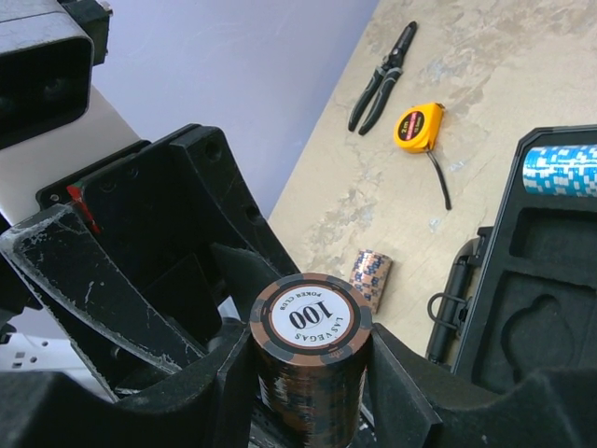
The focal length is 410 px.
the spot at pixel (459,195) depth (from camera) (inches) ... 16.8
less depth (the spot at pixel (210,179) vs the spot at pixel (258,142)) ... spot at pixel (210,179)
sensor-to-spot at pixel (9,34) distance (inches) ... 4.4
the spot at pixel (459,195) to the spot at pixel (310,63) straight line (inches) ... 15.3
